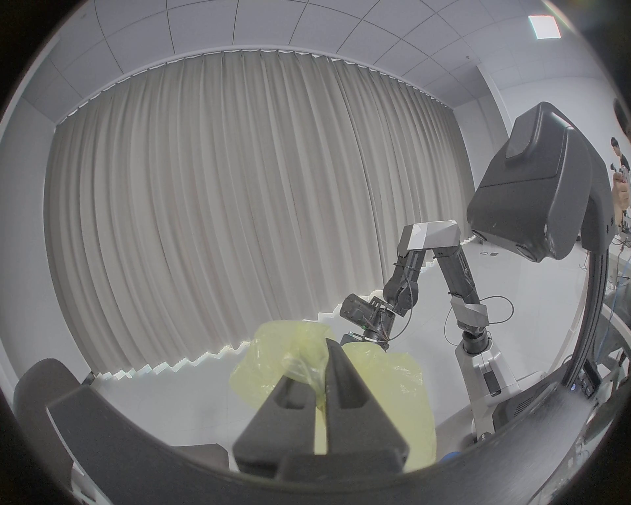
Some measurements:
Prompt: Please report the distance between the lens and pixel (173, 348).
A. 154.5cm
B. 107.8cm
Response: B

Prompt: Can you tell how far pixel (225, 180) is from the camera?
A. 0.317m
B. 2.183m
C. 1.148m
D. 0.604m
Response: C

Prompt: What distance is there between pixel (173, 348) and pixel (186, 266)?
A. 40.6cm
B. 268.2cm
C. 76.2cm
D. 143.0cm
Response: C

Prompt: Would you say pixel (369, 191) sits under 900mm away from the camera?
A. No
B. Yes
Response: A

